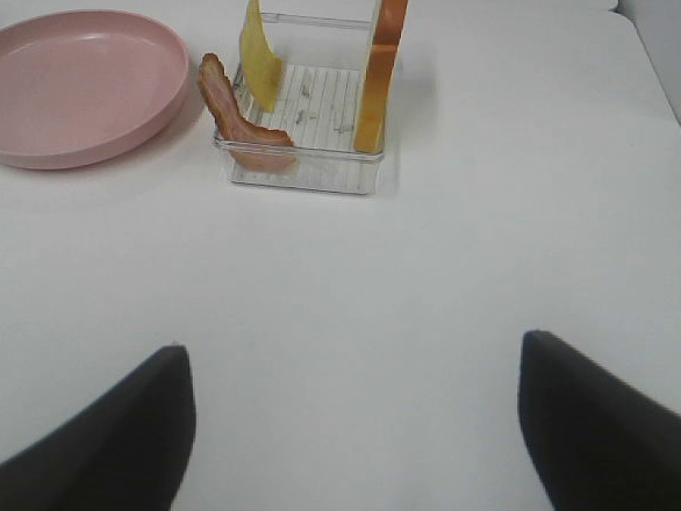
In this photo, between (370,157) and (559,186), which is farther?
(559,186)

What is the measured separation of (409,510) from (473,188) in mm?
256

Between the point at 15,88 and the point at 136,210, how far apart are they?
19.0 centimetres

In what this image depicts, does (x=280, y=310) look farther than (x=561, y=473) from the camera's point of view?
Yes

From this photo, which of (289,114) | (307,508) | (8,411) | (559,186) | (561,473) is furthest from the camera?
(289,114)

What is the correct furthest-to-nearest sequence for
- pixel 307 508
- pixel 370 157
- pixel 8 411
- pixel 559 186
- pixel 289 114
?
pixel 289 114 → pixel 559 186 → pixel 370 157 → pixel 8 411 → pixel 307 508

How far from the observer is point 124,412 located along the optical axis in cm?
9.1

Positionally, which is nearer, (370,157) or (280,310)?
(280,310)

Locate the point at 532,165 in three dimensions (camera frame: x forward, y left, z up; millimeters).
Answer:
(497, -166, 78)

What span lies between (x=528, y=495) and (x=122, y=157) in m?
0.388

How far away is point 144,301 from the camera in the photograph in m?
0.400

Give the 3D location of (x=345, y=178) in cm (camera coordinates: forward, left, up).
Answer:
(45.7, -0.4, 6.1)

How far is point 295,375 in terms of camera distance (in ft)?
1.219

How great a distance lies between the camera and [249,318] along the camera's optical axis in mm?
395

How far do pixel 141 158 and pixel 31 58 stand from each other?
0.173 meters

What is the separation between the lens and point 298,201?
0.461m

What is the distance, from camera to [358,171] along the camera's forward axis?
17.75 inches

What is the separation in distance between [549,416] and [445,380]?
0.893 feet

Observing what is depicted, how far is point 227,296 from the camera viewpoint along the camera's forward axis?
405 mm

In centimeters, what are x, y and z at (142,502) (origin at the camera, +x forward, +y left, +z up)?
(9.5, 3.1, -3.9)

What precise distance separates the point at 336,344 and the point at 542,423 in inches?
11.00

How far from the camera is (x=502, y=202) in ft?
1.536

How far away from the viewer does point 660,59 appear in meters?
0.578
